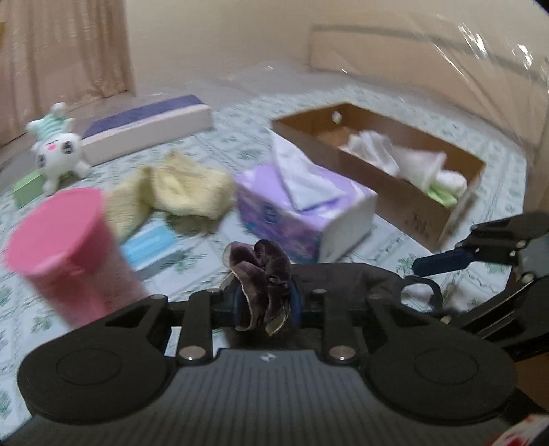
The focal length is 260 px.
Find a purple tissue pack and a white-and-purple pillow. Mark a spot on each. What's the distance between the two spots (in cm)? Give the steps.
Purple tissue pack: pixel (302, 213), depth ~ 22.8 cm
White-and-purple pillow: pixel (148, 127), depth ~ 51.8 cm
Difference in the image plane ~ 36.9 cm
Depth difference = 51.8 - 22.8 = 29.0 cm
Total distance = sqrt(difference in the image plane**2 + depth difference**2) = sqrt(36.9**2 + 29.0**2) = 46.9 cm
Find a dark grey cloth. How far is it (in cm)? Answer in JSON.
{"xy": [261, 292], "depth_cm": 12.6}
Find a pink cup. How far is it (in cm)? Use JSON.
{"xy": [65, 247], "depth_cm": 11.0}
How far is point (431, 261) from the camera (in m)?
0.187
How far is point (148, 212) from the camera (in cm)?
33.7
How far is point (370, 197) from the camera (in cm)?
24.9
